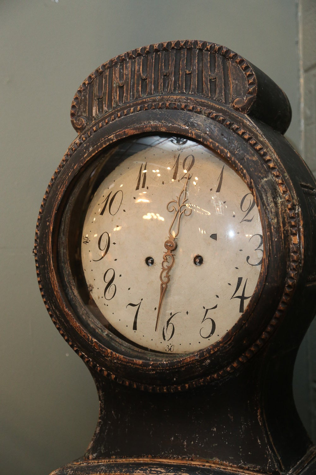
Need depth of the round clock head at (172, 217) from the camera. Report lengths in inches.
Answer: 46.5 in
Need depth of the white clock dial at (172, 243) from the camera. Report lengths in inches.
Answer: 46.1 in
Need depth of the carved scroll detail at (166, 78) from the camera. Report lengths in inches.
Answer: 48.1 in
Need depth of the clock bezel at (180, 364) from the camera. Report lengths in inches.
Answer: 43.7 in
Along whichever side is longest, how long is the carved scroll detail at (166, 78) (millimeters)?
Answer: 309 mm
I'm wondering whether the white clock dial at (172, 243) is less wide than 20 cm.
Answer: no
